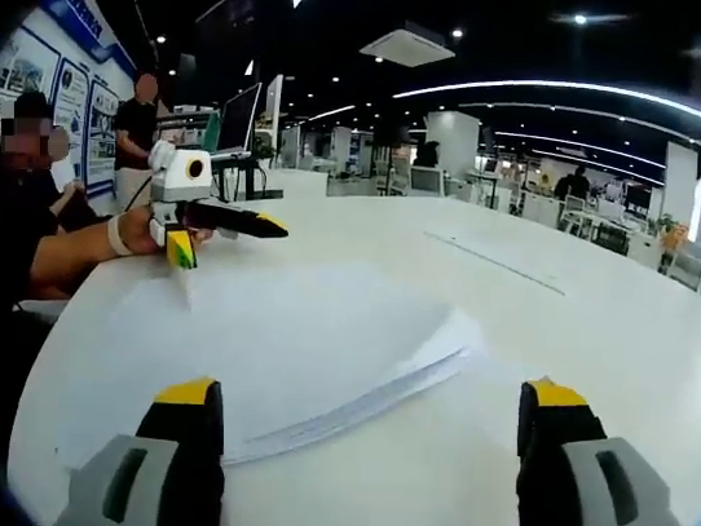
<question>How far is the spot at (285, 478) away from the spot at (432, 443)? In centimeters, please.</question>
<answer>About 6.8 cm, straight-line.</answer>
<question>From this vantage point, how far off is the spot at (559, 327)? In centimeters, please.</question>
<answer>14.9 cm from the camera.</answer>
<question>does the spot at (323, 405) sit closer to the lens than the spot at (506, 402) does
Answer yes or no.</question>
<answer>No.</answer>
<question>What depth would a depth sensor at the camera report for the spot at (432, 443)? In centimeters, please.</question>
<answer>Approximately 9.8 cm.</answer>
<question>The spot at (285, 478) and the spot at (559, 331): which is further from the camera?</question>
<answer>It would be the spot at (559, 331).</answer>
